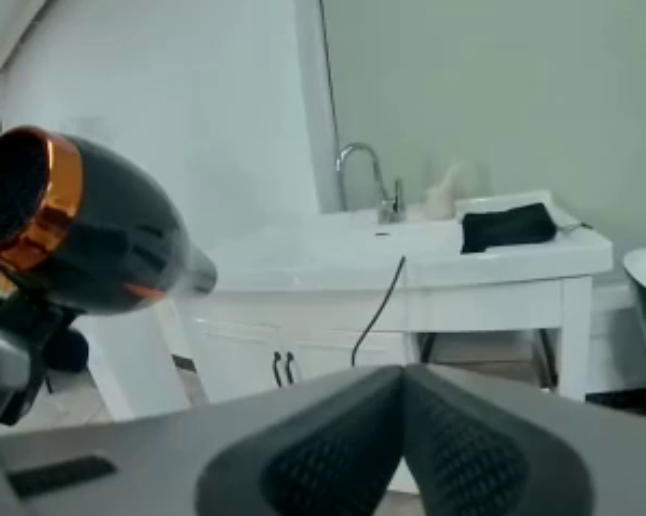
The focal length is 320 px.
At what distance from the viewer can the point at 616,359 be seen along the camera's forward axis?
84.2 cm

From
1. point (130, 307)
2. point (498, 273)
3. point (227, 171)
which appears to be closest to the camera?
point (130, 307)

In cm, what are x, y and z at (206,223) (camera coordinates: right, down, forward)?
(-50.1, -13.8, 140.1)

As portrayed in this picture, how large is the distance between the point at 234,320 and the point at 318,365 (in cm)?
22.7

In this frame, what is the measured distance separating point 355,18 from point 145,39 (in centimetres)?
106.5

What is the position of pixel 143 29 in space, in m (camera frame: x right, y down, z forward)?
(-0.948, -1.071, 1.333)

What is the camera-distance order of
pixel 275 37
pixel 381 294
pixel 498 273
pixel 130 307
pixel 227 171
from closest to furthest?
1. pixel 130 307
2. pixel 498 273
3. pixel 381 294
4. pixel 275 37
5. pixel 227 171

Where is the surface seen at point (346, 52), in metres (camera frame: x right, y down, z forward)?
(0.062, -0.759, 1.067)

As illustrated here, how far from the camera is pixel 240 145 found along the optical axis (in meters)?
1.22

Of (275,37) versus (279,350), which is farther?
(275,37)

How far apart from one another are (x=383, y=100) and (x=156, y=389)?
151.7cm

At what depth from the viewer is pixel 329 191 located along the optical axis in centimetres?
116.7

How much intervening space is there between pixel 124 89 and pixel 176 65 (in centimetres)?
42.5

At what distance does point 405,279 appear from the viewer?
552 millimetres

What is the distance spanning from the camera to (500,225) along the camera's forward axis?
692 mm

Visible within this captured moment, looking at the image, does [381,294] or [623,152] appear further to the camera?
[623,152]

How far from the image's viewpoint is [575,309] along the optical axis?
0.44m

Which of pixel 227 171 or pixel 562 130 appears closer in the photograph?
pixel 562 130

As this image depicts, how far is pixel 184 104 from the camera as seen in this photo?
1.30 meters

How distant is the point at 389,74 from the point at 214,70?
0.71 m

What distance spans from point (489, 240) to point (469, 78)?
64.0cm

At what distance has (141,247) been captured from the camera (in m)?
0.18

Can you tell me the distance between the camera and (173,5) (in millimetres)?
1215
